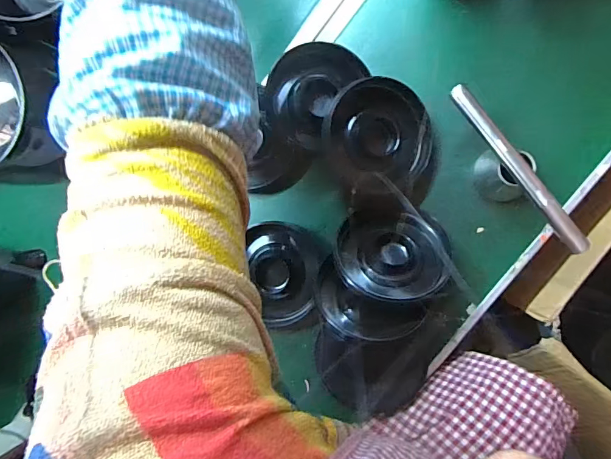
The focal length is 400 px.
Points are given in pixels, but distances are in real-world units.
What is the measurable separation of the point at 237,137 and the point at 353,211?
213 mm

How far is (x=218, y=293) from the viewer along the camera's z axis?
0.210 m

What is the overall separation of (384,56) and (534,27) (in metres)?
0.173

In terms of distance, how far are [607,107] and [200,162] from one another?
18.00 inches

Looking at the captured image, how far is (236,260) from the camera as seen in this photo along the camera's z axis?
0.754 feet

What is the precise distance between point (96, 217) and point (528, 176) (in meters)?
0.376

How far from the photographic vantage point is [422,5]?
18.32 inches

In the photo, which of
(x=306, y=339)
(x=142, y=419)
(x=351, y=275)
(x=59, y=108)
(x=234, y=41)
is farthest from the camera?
(x=306, y=339)

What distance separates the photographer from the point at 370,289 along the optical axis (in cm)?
42.5

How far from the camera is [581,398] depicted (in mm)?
497

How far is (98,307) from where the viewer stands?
184 millimetres

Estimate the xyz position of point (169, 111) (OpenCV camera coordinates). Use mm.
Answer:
(-77, -66, 231)

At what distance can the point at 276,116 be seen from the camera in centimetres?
45.4

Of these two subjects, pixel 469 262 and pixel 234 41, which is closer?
pixel 234 41

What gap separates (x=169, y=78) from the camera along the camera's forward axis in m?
0.238

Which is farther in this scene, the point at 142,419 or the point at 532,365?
the point at 532,365

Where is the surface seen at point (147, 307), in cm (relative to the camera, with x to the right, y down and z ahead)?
(-7.3, 3.6, 19.0)

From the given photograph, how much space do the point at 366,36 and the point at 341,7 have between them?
4.6 centimetres

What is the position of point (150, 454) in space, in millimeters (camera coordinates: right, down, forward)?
(-59, 86, 156)

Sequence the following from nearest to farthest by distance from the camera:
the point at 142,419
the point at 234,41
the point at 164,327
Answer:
the point at 142,419 < the point at 164,327 < the point at 234,41

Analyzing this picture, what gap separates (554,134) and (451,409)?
1.080ft

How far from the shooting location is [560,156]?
0.453m
